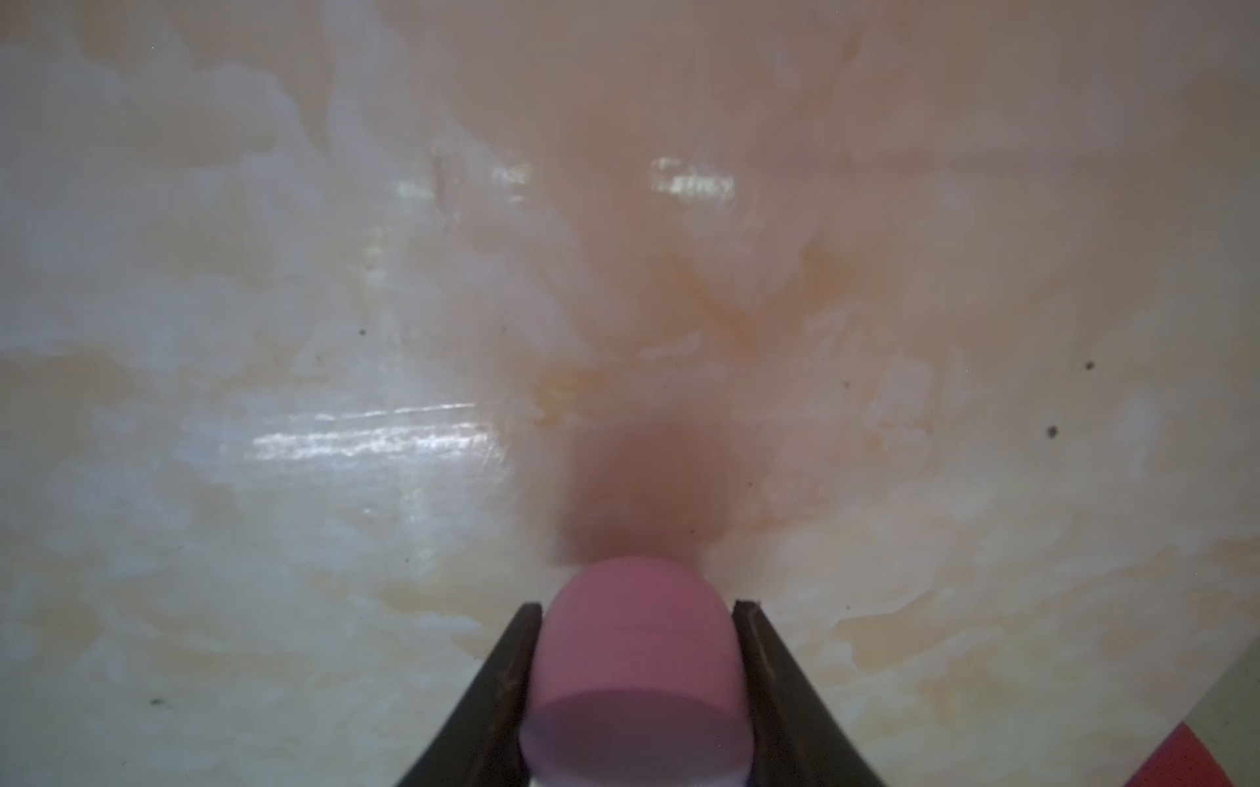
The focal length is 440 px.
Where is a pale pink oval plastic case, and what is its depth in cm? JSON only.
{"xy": [636, 711], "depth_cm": 6.6}
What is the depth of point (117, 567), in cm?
9.6
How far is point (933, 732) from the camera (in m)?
0.16
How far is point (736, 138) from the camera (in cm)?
7.4
